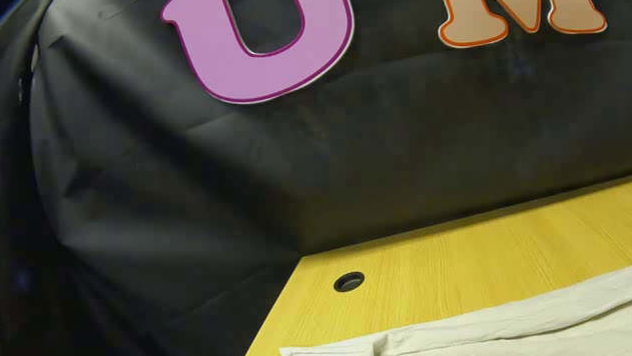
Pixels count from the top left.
the surface at (309, 165) depth value: 0.512 metres
closest to lens, the surface at (362, 312) or the surface at (148, 121): the surface at (362, 312)
more distant of the surface at (537, 133) / the surface at (242, 341): the surface at (242, 341)
depth reading for the surface at (430, 93): 0.425 metres
range to the surface at (529, 88): 0.388 metres
